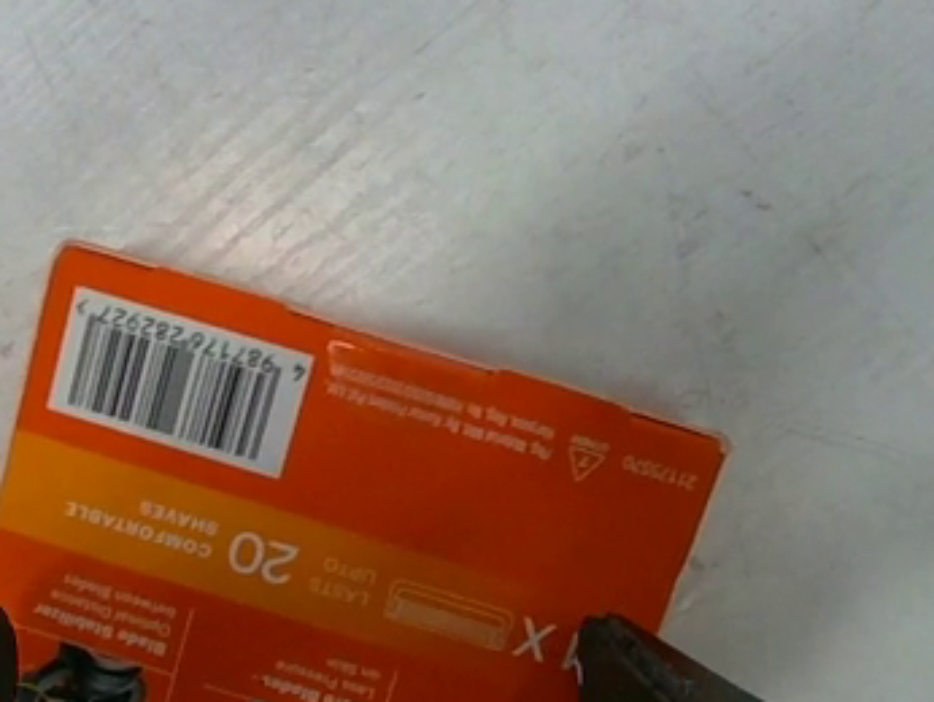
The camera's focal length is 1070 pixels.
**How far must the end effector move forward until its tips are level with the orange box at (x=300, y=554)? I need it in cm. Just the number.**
1.0

